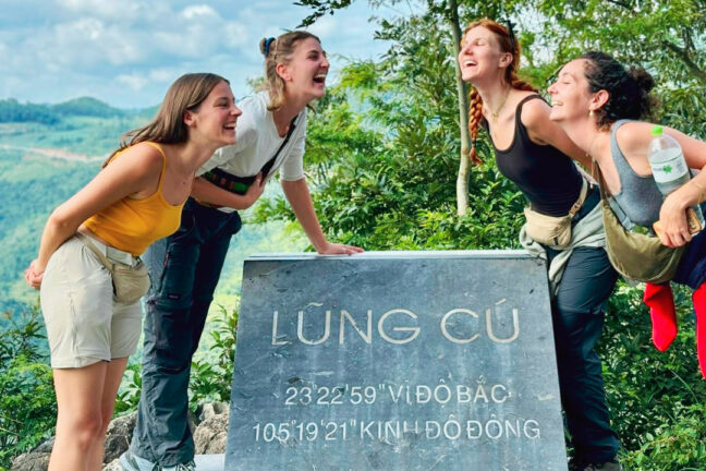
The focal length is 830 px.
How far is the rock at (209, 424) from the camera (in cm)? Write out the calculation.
Edge pixels: (213, 401), (207, 454)
Physical span ≈ 29.0 cm
Span in the image = √((213 - 207)² + (454 - 401)²) = 53 px
Distance = focal length × physical span / span in the image = 830 × 29.0 / 53 = 454.2 cm
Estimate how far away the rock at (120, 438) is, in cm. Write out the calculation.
Edge pixels: (135, 412), (104, 463)
Physical span ≈ 33.6 cm
Span in the image = √((135 - 104)² + (463 - 412)²) = 60 px
Distance = focal length × physical span / span in the image = 830 × 33.6 / 60 = 464.8 cm
